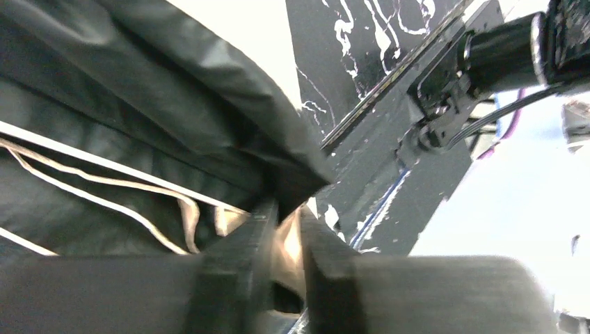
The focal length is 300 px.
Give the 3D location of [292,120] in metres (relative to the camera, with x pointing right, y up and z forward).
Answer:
(0.001, 0.020, 0.119)

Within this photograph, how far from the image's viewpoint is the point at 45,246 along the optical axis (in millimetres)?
115

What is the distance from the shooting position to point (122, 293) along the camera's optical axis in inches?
1.22

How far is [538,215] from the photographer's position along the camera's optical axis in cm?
42.9

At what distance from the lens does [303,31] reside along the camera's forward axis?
19.0cm

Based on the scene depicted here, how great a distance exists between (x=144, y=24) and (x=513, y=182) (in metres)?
0.437

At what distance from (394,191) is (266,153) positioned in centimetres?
15.1

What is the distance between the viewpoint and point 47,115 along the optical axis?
10.5cm

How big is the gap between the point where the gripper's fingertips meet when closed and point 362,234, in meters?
0.094

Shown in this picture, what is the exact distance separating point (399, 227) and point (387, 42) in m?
0.148

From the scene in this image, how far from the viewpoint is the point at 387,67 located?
236 millimetres

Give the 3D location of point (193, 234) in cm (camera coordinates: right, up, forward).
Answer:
(-4.5, -3.0, 14.1)

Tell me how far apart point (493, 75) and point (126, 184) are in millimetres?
302

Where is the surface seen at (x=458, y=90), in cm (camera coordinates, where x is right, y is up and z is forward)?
(15.9, 7.5, 28.0)

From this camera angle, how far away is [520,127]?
38.9cm

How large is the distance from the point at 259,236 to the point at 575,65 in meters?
0.264

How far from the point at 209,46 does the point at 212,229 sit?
8.1 centimetres

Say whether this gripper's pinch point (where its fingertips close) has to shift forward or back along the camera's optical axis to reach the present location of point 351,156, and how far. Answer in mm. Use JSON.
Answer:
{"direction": "forward", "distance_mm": 66}

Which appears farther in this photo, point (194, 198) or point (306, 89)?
point (306, 89)

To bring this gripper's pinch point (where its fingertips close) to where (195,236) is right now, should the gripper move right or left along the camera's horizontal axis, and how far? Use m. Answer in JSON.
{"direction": "left", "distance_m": 0.042}

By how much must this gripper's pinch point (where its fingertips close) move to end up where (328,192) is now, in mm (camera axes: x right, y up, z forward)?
(29, 3, 55)

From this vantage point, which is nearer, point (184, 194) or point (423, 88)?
point (184, 194)

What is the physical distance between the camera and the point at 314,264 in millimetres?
72

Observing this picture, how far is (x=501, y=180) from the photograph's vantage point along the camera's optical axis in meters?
0.356

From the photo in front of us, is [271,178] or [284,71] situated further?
[284,71]

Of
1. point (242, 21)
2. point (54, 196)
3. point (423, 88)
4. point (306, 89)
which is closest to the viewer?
point (54, 196)

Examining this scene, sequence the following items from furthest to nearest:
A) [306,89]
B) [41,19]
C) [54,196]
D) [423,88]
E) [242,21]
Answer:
[423,88]
[306,89]
[242,21]
[54,196]
[41,19]
